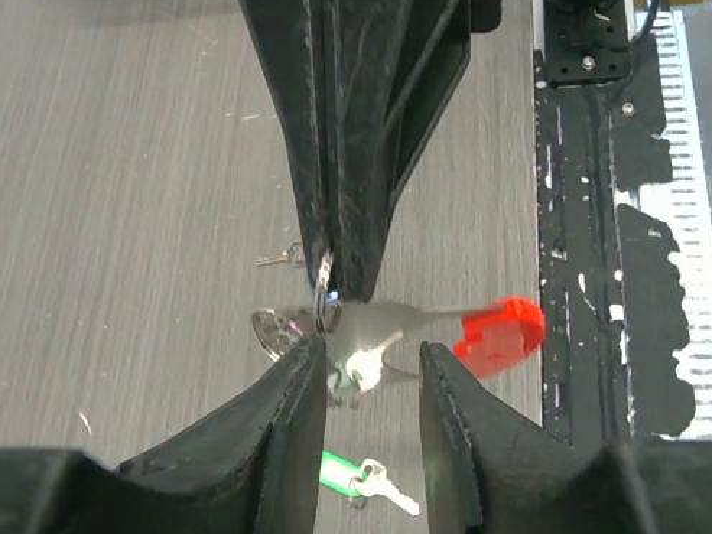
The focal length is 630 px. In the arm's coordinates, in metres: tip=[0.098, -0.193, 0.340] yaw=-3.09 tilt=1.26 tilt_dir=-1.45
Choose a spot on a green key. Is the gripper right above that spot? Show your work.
Green key: pixel (345, 472)
Spot straight below the gripper: (374, 354)
Error right in the image ≈ -0.092 m
Error up in the image ≈ -0.006 m
Image right, in the arm's axes = (cos(yaw), sin(yaw)) = (cos(-3.09), sin(-3.09)) = (-0.999, -0.052)
Image up, in the arm's axes = (-sin(yaw), cos(yaw)) = (0.052, -0.999)
Move = error right × image right + error up × image up = -0.092 × (-0.999, -0.052) + (-0.006) × (0.052, -0.999) = (0.092, 0.011) m
Goal = tip + move = (0.098, -0.193) + (0.092, 0.011) = (0.190, -0.182) m
Distance to move = √(0.092² + 0.011²) = 0.093 m
Lined up (within 0.02 m)? 0.093 ≥ 0.02, so no
